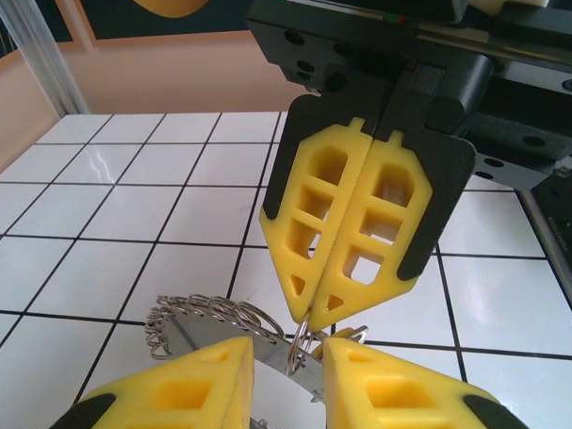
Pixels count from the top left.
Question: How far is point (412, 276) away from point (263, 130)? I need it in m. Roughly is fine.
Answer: around 0.49 meters

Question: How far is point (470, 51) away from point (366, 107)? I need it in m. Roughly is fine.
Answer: around 0.03 meters

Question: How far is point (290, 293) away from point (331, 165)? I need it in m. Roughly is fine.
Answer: around 0.04 meters

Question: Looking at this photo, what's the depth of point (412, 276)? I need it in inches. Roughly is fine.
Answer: around 4 inches

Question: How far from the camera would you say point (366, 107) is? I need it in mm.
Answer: around 103 millimeters

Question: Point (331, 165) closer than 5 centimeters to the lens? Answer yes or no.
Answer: no

